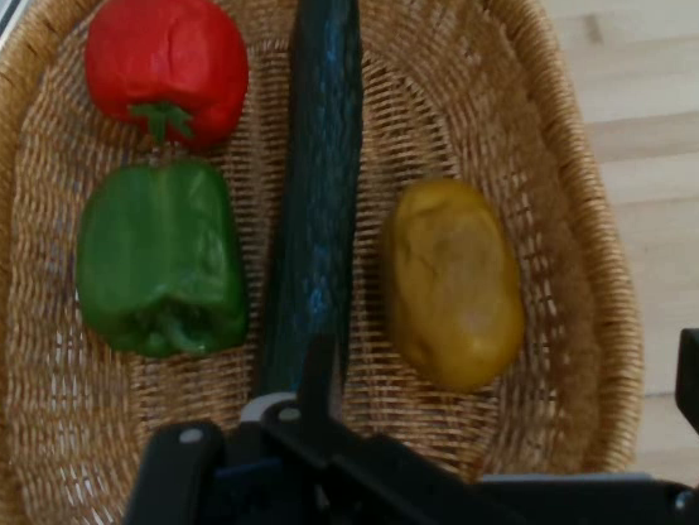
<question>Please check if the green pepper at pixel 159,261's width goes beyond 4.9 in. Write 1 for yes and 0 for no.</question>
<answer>0</answer>
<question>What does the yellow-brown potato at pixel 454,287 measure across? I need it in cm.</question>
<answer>5.8 cm</answer>
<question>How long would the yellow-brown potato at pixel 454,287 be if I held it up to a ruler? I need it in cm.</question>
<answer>9.1 cm</answer>
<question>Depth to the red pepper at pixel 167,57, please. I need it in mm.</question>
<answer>358 mm</answer>
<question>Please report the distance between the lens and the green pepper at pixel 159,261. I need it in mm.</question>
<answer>314 mm</answer>
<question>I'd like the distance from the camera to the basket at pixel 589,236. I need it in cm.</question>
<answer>30.8 cm</answer>
